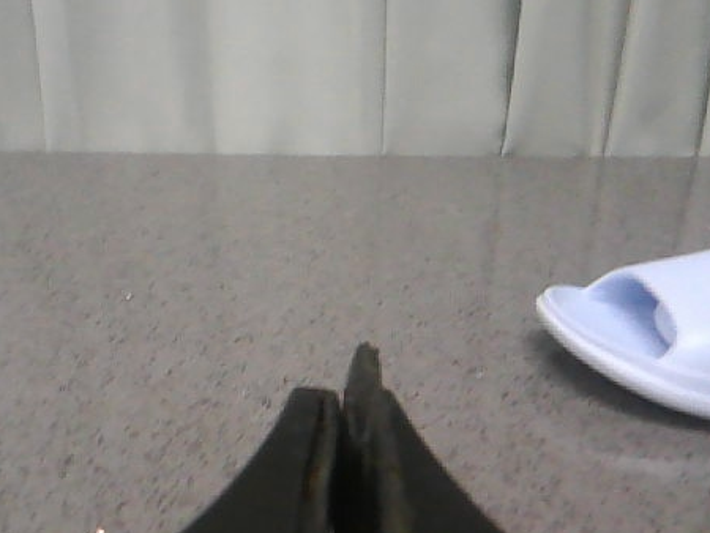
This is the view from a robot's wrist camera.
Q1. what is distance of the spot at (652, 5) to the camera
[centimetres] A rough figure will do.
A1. About 71 centimetres.

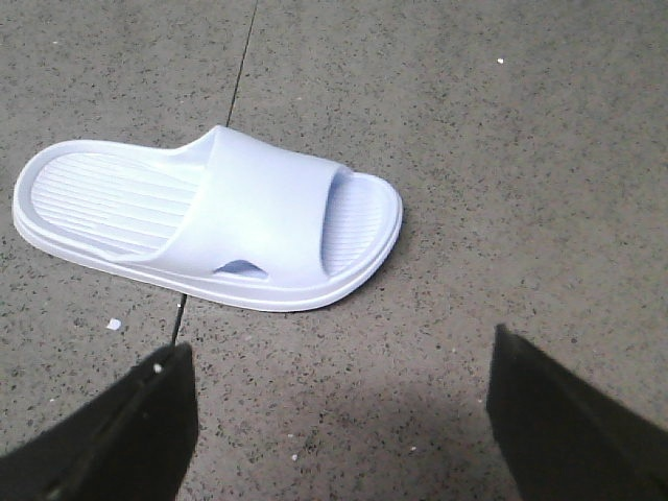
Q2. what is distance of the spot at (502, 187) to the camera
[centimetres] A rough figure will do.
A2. About 37 centimetres.

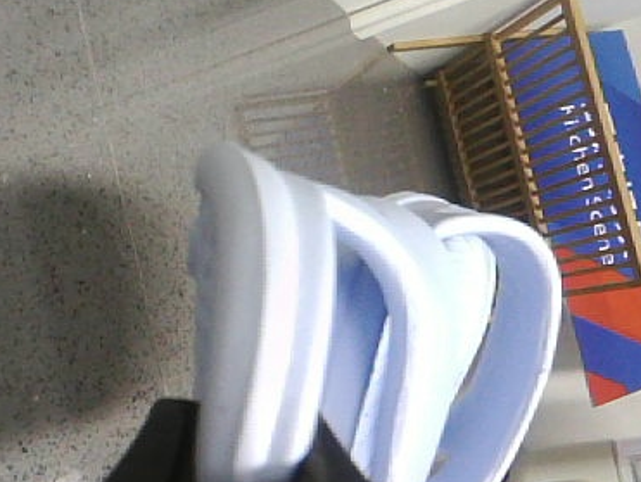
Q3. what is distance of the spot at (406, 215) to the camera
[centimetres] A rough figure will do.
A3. About 17 centimetres.

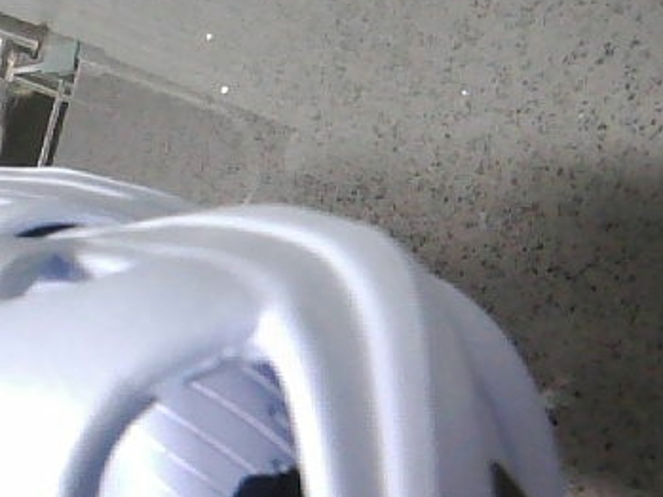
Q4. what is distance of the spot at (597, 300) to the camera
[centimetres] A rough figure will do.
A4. About 32 centimetres.

